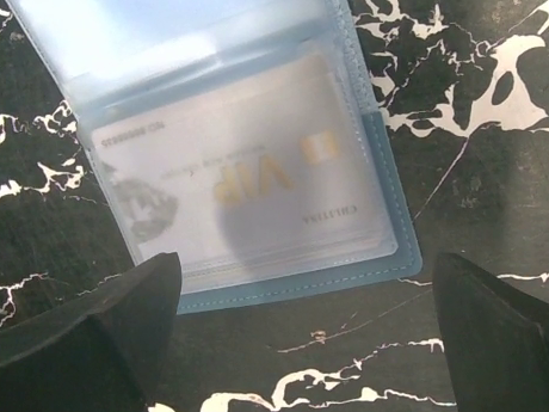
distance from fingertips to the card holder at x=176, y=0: 86 mm.
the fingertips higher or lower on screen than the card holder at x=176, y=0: Lower.
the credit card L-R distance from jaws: Left: 22 mm.
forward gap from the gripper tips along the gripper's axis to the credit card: 33 mm.
